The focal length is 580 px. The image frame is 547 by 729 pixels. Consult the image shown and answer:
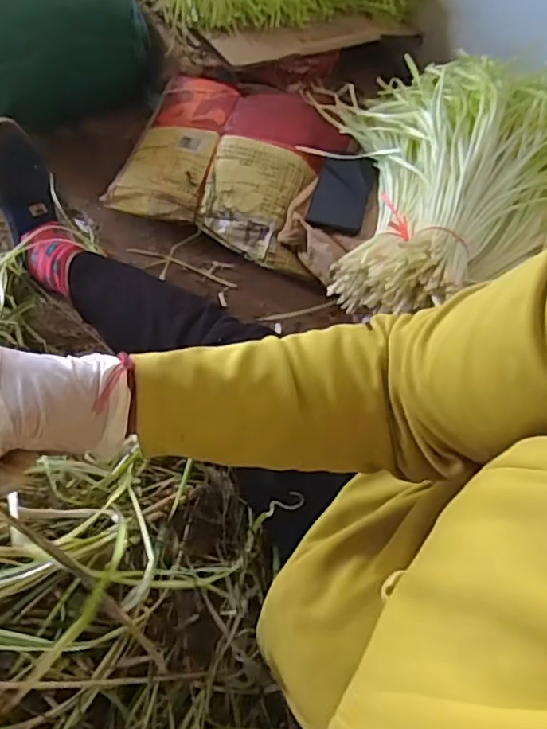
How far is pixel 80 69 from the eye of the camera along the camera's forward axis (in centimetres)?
96.5

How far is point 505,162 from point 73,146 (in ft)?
2.30

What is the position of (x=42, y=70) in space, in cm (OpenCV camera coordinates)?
(-37.9, -47.9, 92.0)

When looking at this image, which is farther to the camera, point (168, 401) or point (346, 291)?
point (346, 291)

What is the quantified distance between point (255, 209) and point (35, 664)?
2.153ft

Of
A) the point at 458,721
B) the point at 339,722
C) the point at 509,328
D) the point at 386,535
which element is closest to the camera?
the point at 458,721

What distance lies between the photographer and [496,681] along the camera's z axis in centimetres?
22.5

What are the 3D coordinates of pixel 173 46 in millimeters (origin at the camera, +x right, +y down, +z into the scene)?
(-182, -560, 1029)

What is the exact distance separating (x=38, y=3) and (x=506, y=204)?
0.73 meters

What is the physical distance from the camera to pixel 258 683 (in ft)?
1.75

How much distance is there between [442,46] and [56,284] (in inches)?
34.78

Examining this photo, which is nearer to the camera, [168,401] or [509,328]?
[509,328]

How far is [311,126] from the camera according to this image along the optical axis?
95.3 centimetres

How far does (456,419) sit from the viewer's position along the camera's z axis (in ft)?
1.05

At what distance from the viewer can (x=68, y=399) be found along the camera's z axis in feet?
0.99

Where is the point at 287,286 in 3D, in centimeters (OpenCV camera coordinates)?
(1.5, -11.8, 89.7)

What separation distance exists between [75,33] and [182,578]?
87.9 cm

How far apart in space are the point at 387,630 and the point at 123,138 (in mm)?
1016

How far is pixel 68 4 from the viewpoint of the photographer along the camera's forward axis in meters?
0.89

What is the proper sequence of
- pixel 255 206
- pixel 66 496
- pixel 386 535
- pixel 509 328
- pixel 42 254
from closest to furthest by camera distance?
pixel 509 328, pixel 386 535, pixel 66 496, pixel 42 254, pixel 255 206

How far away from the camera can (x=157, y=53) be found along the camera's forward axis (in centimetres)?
103.7

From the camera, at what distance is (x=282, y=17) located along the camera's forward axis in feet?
3.46

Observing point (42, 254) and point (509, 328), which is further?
point (42, 254)
